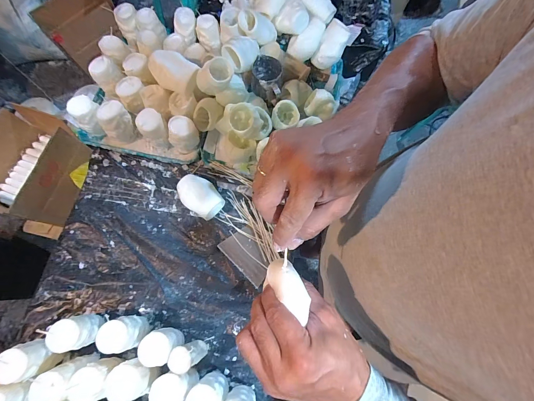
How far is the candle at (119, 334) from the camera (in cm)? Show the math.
Opposite edges: (95, 344), (149, 325)
Real size ≈ 12.0 cm
Size in pixels = √((149 − 95)² + (344 − 325)²) = 57 px
Focal length ≈ 260 px
Distance from the camera = focal length × real size / size in pixels = 260 × 12.0 / 57 = 54.7 cm
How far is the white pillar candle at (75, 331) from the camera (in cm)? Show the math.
Opposite edges: (45, 334), (106, 321)
Real size ≈ 12.7 cm
Size in pixels = √((106 − 45)² + (334 − 321)²) = 62 px
Distance from the camera = focal length × real size / size in pixels = 260 × 12.7 / 62 = 53.3 cm
